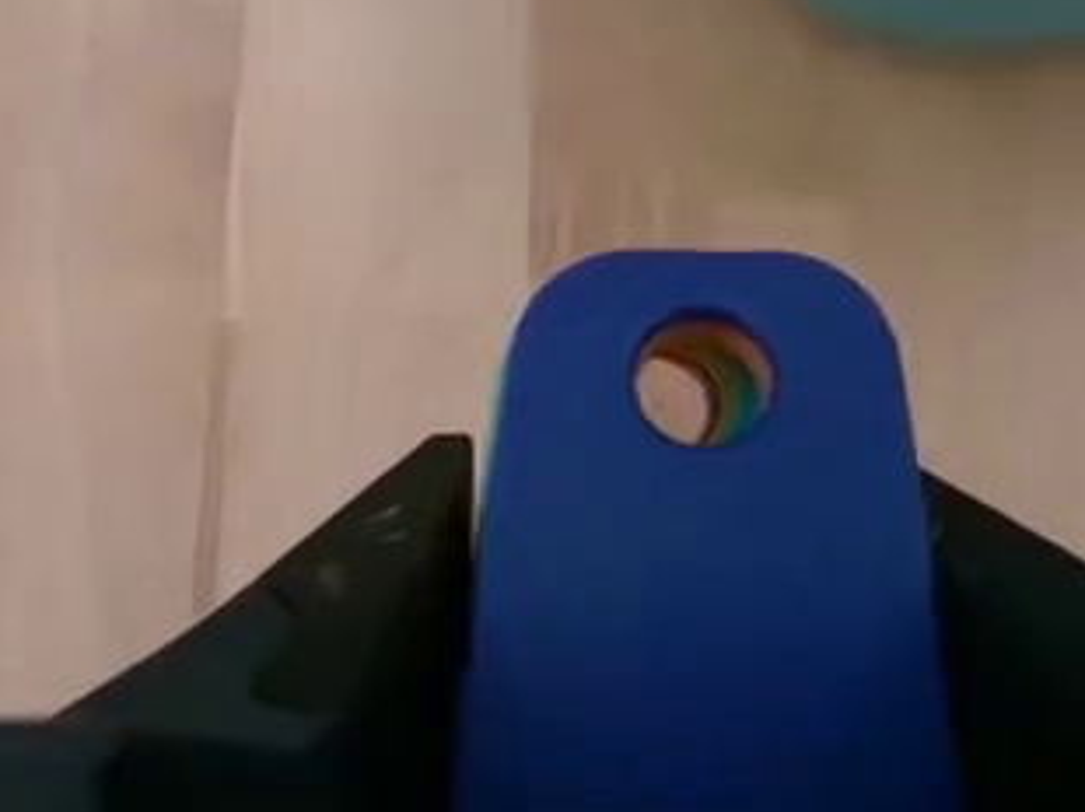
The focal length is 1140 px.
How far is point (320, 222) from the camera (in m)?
0.17
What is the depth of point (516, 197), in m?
0.17
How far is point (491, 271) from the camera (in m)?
0.17
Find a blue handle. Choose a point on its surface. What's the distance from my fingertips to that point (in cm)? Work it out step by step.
Where the fingertips would meet: at (642, 502), depth ≈ 11.0 cm
Blue handle: at (705, 701), depth ≈ 7.4 cm
Forward = object depth − fingertip depth = 7.4 − 11.0 = -3.6 cm
Right of the fingertips ≈ 0.1 cm
Down from the fingertips ≈ 0.7 cm
Total distance = √(forward² + right² + down²) = √((-3.6)² + 0.1² + 0.7²) = 3.7 cm
